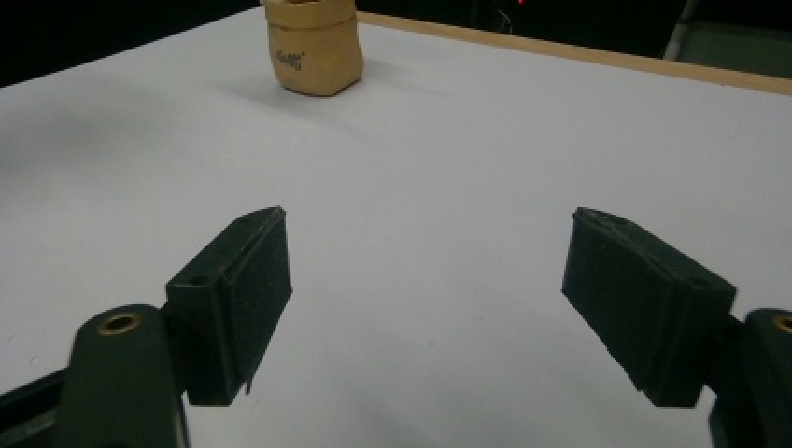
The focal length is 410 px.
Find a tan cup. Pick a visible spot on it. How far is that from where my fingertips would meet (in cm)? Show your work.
Where the fingertips would meet: at (427, 247), depth: about 11.2 cm
Tan cup: at (314, 45), depth: about 32.9 cm
Ahead = object depth - fingertip depth = 32.9 - 11.2 = 21.7 cm
Right of the fingertips: about -7.4 cm
Down from the fingertips: about -15.2 cm
Total distance = sqrt(ahead^2 + right^2 + down^2) = sqrt(21.7^2 + (-7.4)^2 + (-15.2)^2) = 27.5 cm
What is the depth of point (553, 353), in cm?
16.0
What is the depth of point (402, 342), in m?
0.169
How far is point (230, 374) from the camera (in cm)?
7.3
